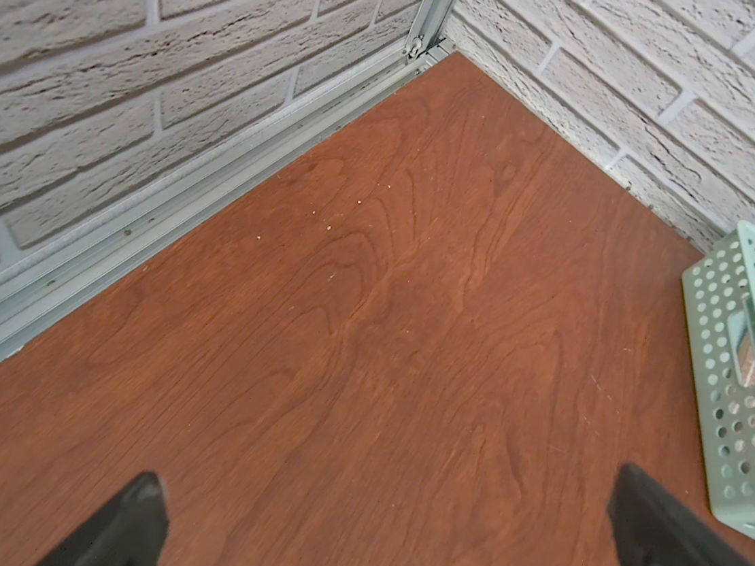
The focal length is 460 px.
Compute the depth of the basket at x=721, y=341 in camera coordinates. Write numbers in words.
Answer:
four hundred six millimetres
The basket at x=721, y=341 sits on which side of the fingers, left or right?
Answer:
right
